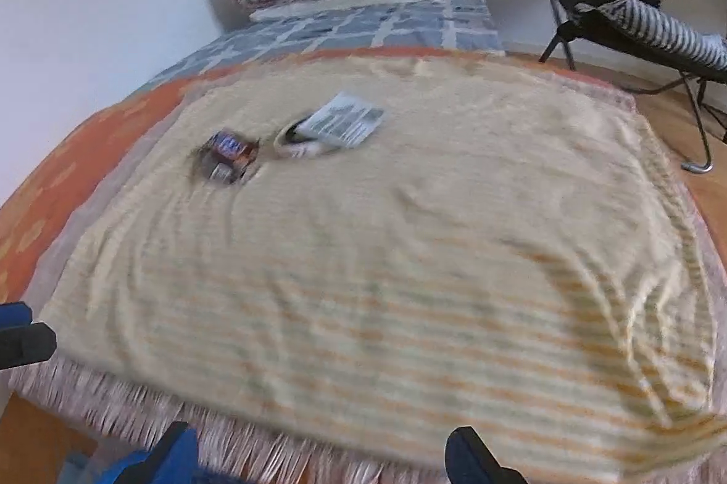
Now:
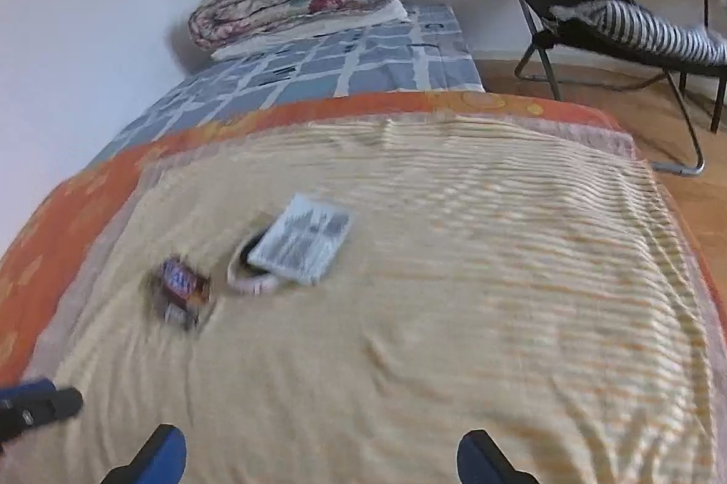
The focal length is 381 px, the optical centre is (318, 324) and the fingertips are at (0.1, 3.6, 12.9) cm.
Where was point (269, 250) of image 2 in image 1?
[315, 124]
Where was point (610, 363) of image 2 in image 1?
[609, 227]
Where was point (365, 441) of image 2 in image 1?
[397, 251]
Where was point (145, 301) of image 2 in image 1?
[191, 169]
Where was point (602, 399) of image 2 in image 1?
[604, 248]
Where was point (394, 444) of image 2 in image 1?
[423, 254]
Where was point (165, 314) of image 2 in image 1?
[211, 173]
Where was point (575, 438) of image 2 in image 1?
[583, 268]
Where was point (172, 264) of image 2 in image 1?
[224, 135]
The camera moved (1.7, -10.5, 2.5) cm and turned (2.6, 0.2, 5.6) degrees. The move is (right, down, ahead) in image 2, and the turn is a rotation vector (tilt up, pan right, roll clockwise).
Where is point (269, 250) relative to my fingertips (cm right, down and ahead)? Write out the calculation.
Same point in image 1: (315, 124)
Lens distortion: too large to triangulate
Depth ~ 28.6 cm
Right of the camera = (x - centre x) * depth / focal length = (269 - 318) * 28.6 / 381 = -3.7 cm
Down from the camera = (y - centre y) * depth / focal length = (250 - 324) * 28.6 / 381 = -5.6 cm
From the fingertips = (right, down, depth) - fingertips = (-3.7, -5.6, 28.6) - (0.1, 3.6, 12.9) = (-3.8, -9.2, 15.7) cm
If I closed now, would that point be between the fingertips? no
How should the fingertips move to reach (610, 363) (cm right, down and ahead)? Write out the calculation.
Same point in image 1: (609, 227)
Lens distortion: too large to triangulate
Depth ~ 18.6 cm
Right of the camera ~ 18.4 cm
Down from the camera ~ 2.5 cm
From the fingertips = (right, down, depth) - fingertips = (18.4, 2.5, 18.6) - (0.1, 3.6, 12.9) = (18.3, -1.1, 5.7) cm
If I closed now, would that point be between the fingertips? no
